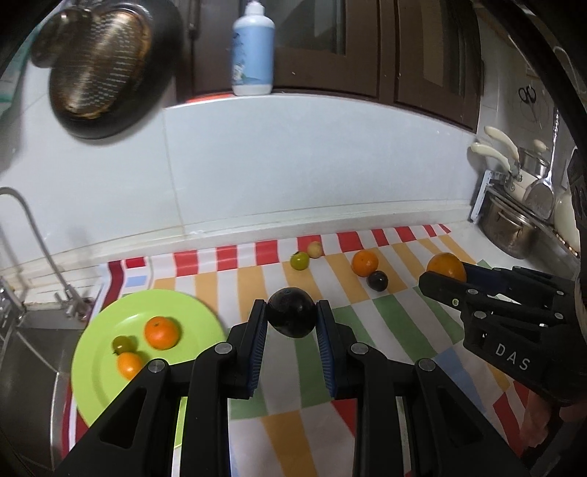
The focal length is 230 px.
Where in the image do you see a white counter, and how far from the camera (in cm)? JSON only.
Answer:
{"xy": [473, 235], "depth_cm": 45.1}

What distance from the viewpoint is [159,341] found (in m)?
0.205

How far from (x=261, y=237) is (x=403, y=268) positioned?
24.8 cm

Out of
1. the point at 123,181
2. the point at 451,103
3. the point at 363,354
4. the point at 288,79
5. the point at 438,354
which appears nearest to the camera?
the point at 363,354

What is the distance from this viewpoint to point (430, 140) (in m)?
0.355

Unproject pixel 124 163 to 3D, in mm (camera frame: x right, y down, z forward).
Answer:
(-244, -126, 246)

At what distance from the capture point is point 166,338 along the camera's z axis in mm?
209

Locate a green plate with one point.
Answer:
(95, 367)

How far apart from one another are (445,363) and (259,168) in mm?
372

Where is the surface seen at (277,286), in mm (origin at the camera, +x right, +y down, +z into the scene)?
(-19, 53, 319)

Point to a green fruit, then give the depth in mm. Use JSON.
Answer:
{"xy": [299, 261], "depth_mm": 337}

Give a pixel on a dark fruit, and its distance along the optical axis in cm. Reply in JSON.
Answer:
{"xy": [377, 280], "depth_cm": 30.2}

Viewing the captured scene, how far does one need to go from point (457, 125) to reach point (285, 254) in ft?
1.879

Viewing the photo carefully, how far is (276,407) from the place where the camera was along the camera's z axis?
0.593 feet

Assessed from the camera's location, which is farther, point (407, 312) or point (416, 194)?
point (416, 194)

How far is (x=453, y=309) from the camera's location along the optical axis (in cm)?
27.2

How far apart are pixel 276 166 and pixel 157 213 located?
0.202 metres

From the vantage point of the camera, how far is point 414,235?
16.80 inches

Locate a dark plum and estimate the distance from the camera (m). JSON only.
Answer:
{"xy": [292, 317], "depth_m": 0.108}

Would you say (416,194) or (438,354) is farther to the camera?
(416,194)

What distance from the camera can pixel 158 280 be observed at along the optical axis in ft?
1.052

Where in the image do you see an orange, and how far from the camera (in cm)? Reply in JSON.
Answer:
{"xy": [364, 263], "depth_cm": 32.0}

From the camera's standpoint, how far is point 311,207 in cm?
38.2
